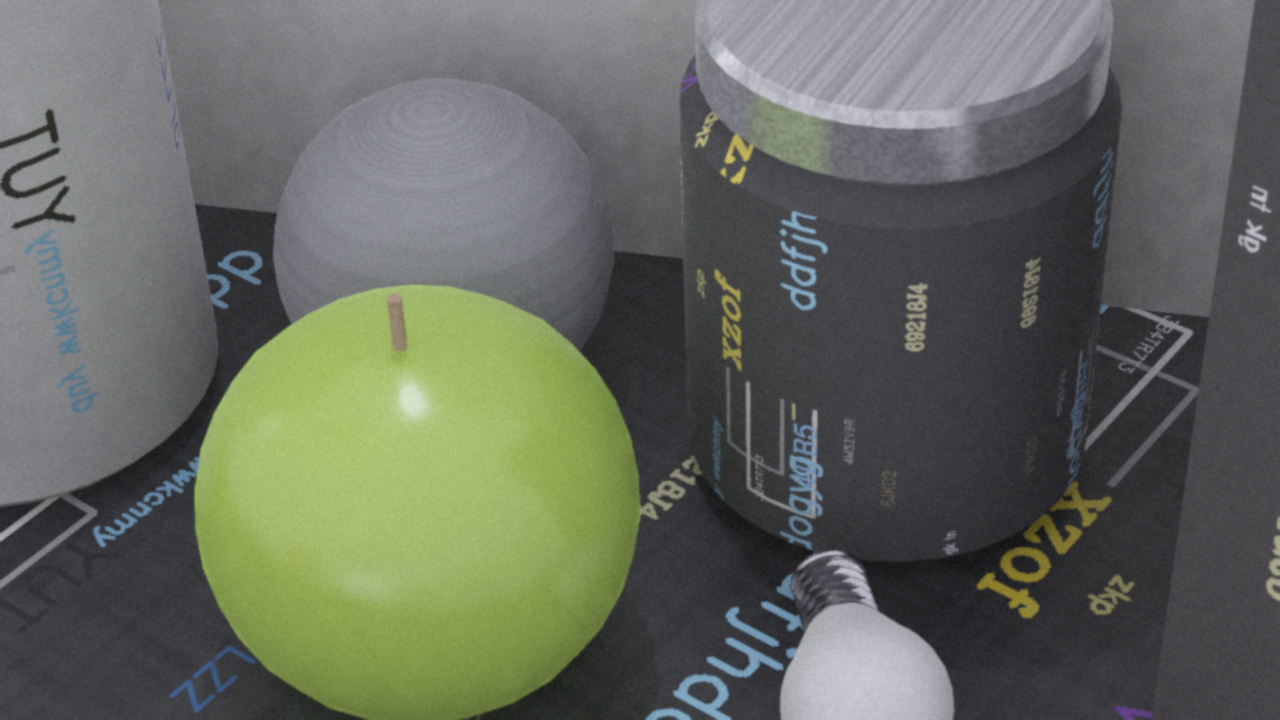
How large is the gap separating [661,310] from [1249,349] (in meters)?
0.181

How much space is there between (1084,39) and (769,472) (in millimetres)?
99

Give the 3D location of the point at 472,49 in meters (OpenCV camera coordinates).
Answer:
(-0.035, -0.064, 0.532)

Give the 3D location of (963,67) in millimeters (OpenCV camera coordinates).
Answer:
(53, -48, 424)

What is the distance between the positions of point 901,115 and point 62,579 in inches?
7.32

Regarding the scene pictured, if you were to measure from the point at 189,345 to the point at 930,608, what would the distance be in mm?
154

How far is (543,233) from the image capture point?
0.479m

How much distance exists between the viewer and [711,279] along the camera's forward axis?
457 millimetres

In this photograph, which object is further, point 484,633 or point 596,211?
point 596,211

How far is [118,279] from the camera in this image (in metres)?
0.477

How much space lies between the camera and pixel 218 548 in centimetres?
42.7

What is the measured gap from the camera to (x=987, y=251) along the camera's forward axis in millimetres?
430

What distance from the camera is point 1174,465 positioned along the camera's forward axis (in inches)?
19.70

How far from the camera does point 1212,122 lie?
0.504m

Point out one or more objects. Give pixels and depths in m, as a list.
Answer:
- bulb (857,652): 0.426 m

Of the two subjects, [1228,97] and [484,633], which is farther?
[1228,97]

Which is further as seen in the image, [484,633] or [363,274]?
[363,274]

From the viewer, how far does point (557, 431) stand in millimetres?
422
